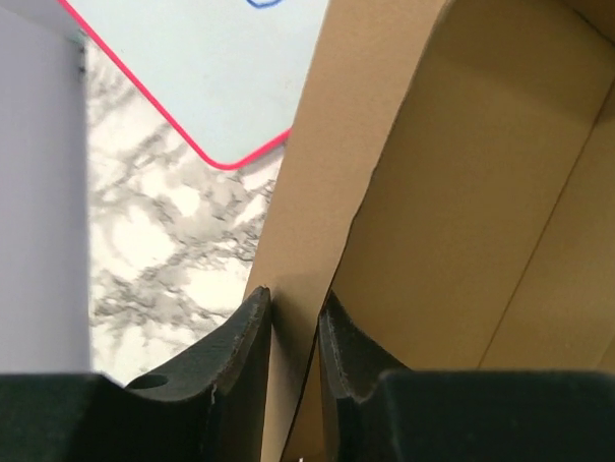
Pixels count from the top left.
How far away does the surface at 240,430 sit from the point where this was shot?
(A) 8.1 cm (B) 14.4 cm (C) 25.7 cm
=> (A)
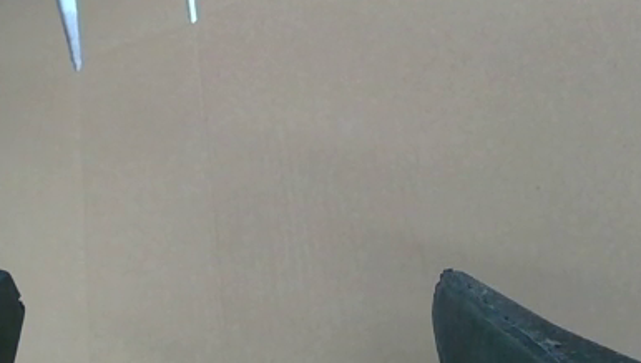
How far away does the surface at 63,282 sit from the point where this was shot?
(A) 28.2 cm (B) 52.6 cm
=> (A)
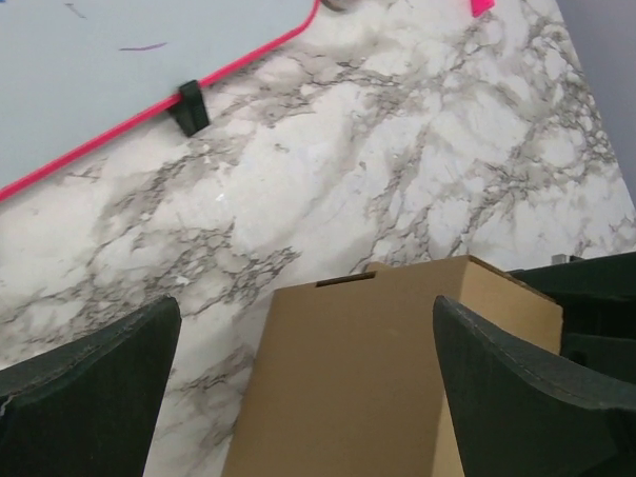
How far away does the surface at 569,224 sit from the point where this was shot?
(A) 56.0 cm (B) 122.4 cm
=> (A)
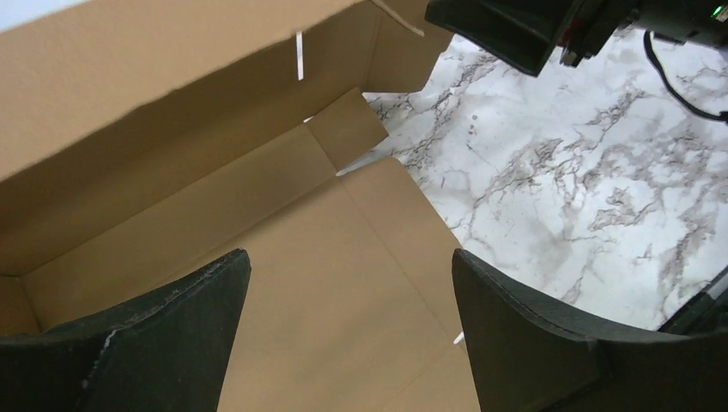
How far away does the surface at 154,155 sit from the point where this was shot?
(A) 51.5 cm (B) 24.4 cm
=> (B)
